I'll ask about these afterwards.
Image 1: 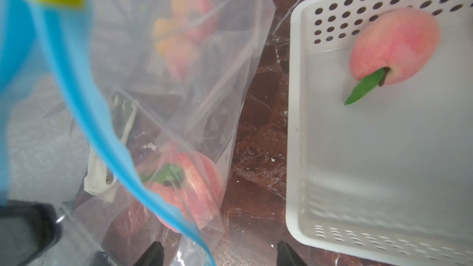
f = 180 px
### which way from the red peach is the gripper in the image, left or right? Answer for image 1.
left

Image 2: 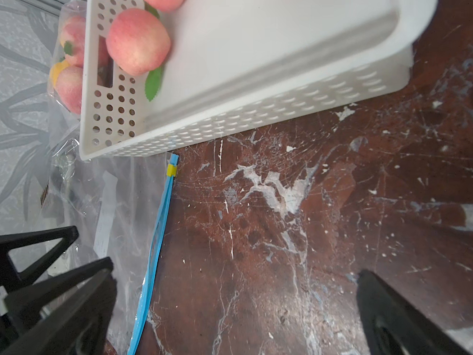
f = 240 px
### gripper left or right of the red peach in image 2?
right

